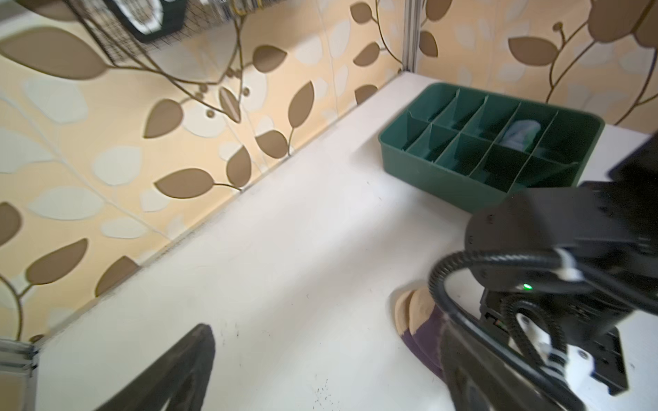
[request] Which lies at a shorter distance from the camera: the grey-blue sock seen at (518,136) or the spot at (542,222)?
[reply] spot at (542,222)
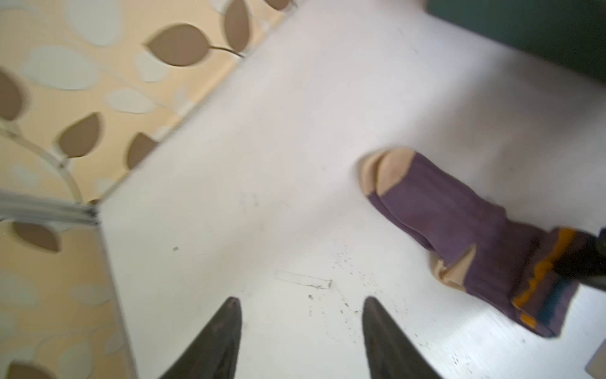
[request] Which lies at a shorter distance from the camera: the socks seen at (460,223) or the spot at (244,268)?
[reply] socks seen at (460,223)
